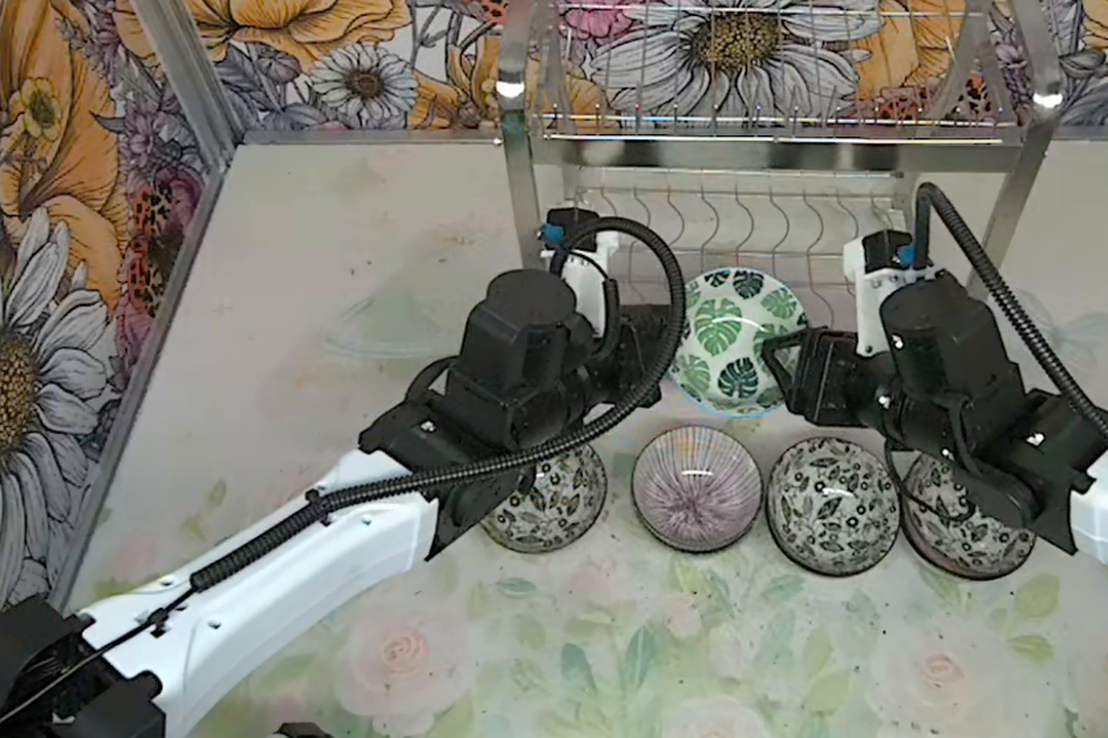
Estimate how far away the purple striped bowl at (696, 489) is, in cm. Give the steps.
Edges: (650, 535), (742, 443)
True size ≈ 11.3 cm
Size in pixels = sqrt((742 - 650)^2 + (535 - 443)^2) = 130 px
Focal length ≈ 1010 px
Depth = focal length * true size / size in pixels = 1010 * 11.3 / 130 = 87.8 cm
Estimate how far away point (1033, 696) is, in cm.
83.7
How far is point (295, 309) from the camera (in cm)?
106.0
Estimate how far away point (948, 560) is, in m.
0.871
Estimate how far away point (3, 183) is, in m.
0.850
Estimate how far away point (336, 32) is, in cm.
114.5
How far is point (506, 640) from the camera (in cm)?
85.4
